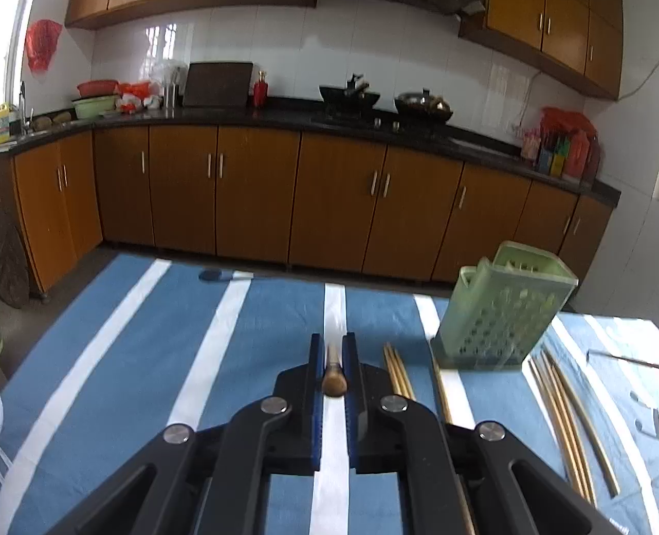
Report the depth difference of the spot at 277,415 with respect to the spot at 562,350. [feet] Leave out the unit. -1.0
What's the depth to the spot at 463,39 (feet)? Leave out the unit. 4.7
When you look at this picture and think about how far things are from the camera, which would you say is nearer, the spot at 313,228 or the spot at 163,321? spot at 163,321
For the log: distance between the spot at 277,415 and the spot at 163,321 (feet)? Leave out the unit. 1.0
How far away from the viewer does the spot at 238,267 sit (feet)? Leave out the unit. 5.2
